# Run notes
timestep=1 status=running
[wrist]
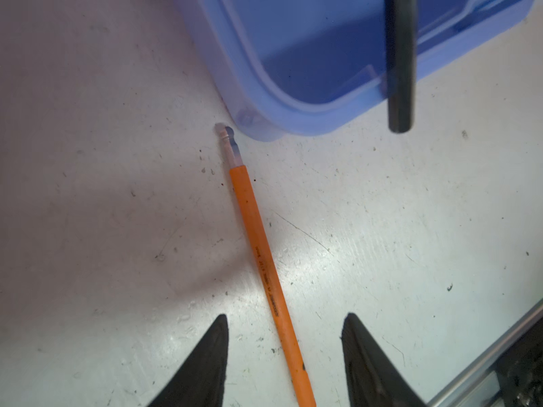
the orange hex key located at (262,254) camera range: 13.7 centimetres
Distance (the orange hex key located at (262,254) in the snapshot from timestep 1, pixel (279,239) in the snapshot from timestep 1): 1.7 centimetres
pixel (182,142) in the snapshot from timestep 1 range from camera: 13.1 centimetres
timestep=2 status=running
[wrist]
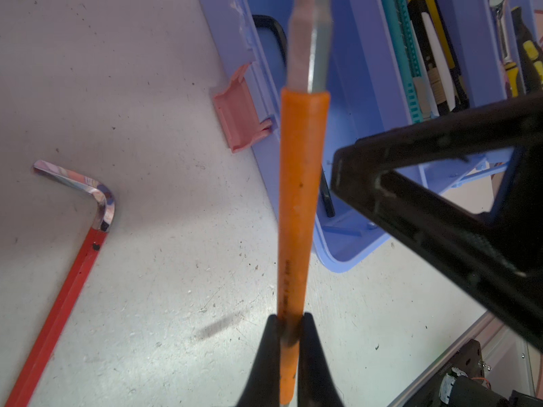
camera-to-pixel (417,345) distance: 31.8 centimetres
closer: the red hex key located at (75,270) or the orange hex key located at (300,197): the orange hex key
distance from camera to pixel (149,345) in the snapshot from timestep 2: 18.3 centimetres
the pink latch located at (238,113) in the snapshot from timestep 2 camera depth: 18.4 centimetres
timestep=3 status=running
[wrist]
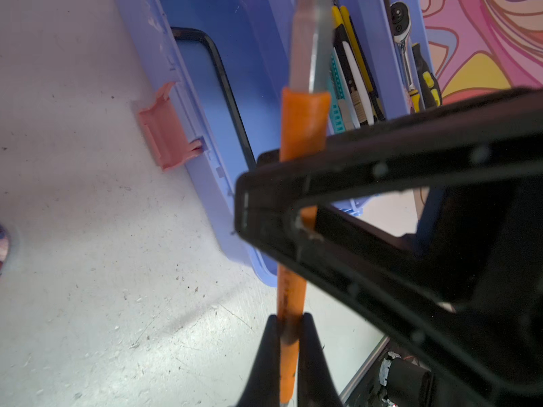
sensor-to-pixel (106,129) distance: 18.1 centimetres
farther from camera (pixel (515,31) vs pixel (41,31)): pixel (515,31)
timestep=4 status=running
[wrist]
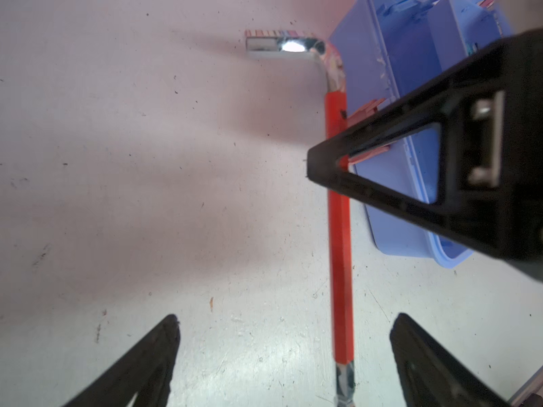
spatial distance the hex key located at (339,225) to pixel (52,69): 20.9 centimetres
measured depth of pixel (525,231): 6.3 centimetres
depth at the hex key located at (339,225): 11.5 centimetres
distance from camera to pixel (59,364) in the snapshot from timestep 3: 16.0 centimetres
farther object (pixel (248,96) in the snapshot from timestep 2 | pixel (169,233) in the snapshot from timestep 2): pixel (169,233) in the snapshot from timestep 2
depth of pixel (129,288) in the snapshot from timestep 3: 18.5 centimetres
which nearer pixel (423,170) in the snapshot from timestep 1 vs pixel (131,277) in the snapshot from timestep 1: pixel (131,277) in the snapshot from timestep 1
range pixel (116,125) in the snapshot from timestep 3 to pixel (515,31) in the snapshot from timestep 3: 63.2 centimetres
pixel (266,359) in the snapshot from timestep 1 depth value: 15.2 centimetres
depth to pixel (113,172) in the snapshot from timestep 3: 18.2 centimetres
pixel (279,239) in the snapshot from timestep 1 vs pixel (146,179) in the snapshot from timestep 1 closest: pixel (146,179) in the snapshot from timestep 1
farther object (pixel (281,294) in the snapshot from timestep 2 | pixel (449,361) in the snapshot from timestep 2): pixel (449,361) in the snapshot from timestep 2
